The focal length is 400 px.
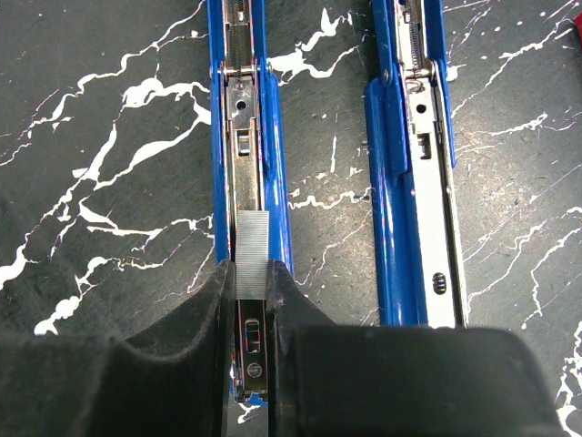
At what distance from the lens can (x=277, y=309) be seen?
0.307 ft

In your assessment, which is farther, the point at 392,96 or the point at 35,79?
the point at 35,79

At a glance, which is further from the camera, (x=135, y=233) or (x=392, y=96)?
(x=135, y=233)

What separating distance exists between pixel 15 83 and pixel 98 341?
0.210m

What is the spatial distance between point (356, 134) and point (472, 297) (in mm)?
93

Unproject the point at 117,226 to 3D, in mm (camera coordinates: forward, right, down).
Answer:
(187, -84, 4)

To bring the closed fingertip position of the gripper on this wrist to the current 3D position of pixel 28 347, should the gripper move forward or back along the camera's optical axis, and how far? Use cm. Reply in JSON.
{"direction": "back", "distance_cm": 11.7}

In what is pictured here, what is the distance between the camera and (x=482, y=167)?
0.188 meters

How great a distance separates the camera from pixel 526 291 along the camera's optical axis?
0.612 feet

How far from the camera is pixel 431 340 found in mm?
34

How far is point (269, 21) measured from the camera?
19.0cm

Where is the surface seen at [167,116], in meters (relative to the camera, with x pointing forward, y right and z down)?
(0.189, -0.060, -0.049)

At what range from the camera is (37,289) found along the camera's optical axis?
18.7cm

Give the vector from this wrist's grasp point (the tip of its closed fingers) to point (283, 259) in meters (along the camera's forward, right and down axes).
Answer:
(0.024, 0.011, -0.001)

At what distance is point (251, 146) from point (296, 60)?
5.6 cm

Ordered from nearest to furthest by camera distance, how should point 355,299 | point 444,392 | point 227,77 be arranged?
1. point 444,392
2. point 227,77
3. point 355,299

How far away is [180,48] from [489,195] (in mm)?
163

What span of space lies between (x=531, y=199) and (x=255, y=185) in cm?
12.9

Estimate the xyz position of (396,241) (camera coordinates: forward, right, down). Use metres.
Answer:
(0.173, 0.046, 0.010)

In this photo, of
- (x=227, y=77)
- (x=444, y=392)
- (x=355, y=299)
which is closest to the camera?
(x=444, y=392)

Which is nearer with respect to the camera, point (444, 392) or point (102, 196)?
point (444, 392)

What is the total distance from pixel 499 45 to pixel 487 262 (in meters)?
0.102

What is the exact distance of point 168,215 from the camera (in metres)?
0.187

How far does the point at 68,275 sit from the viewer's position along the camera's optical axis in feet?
0.613

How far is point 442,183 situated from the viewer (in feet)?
0.530

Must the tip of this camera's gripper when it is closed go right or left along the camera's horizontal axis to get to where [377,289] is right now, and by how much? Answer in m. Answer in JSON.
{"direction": "right", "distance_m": 0.055}

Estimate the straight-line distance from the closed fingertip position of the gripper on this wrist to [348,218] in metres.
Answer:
0.060
